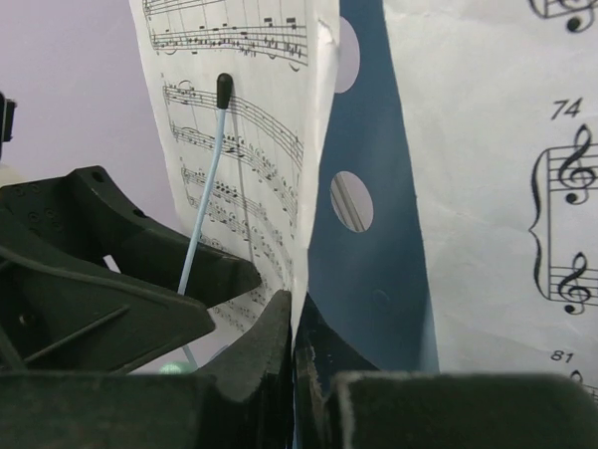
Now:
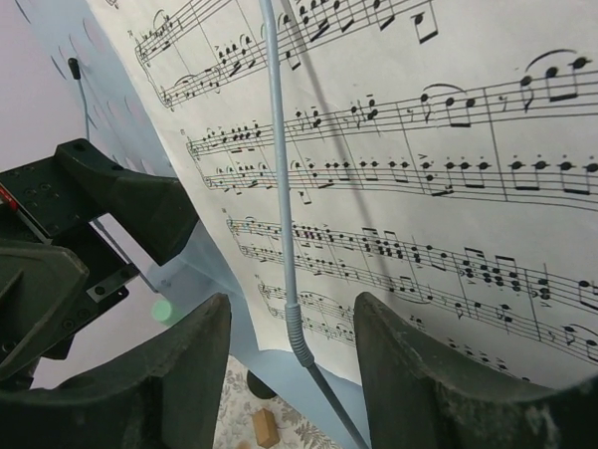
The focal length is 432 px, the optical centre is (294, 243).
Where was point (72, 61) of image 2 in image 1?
[224, 78]
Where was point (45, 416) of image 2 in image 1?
on the gripper
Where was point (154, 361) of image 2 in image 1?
on the gripper
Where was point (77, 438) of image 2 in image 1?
on the gripper
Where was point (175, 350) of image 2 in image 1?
on the gripper
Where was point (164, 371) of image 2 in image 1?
on the gripper
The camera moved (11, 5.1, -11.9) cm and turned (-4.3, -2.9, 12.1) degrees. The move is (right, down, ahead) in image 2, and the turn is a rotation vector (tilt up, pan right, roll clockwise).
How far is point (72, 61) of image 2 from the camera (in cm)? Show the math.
Match in image 1: (224, 78)
Lens distortion: small
Corrected for the turn = (224, 78) rotated by (4.3, 2.9, -12.1) degrees = (207, 58)
Parallax in x = 207 − 72 = 135 px
Pixels from centre = 207 − 294 = -87 px
Depth = (focal length × move right − pixels from centre × move ahead) ÷ parallax = (432 × 11 − (-87) × (-11.9)) ÷ 135 = (4752 − 1035.3) ÷ 135 = 3716.7 ÷ 135 = 27.5 cm
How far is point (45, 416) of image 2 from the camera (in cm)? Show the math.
Match in image 1: it moves with the camera, so can't triangulate
Depth ≈ 4.4 cm
